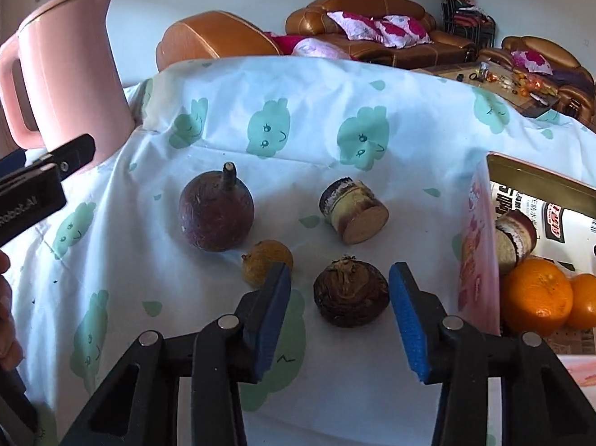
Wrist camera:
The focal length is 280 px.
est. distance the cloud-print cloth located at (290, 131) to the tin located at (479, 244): 7.3 in
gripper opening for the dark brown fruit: 1.5 in
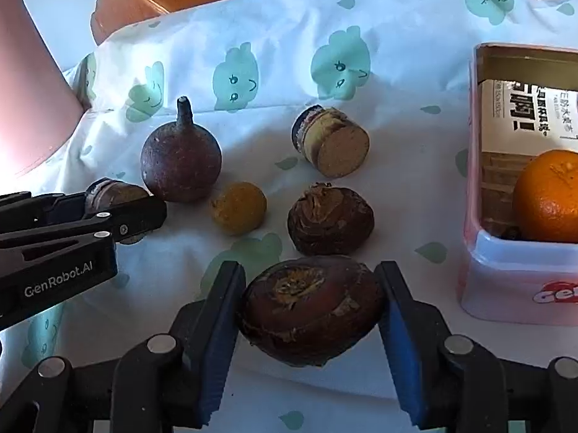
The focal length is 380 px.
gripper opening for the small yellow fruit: 1.2 in
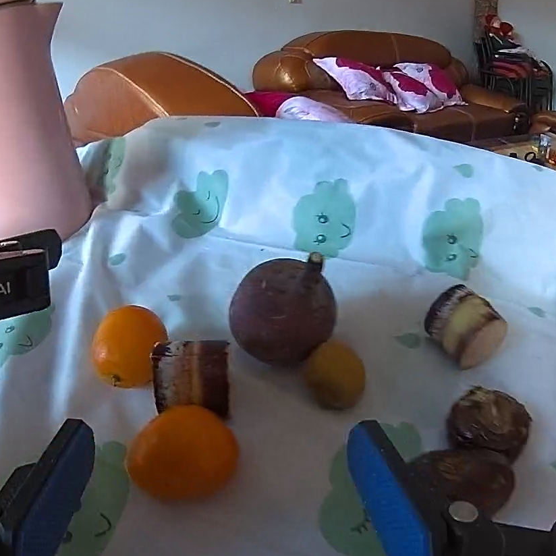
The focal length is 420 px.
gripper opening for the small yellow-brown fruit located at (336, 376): 1.1 in
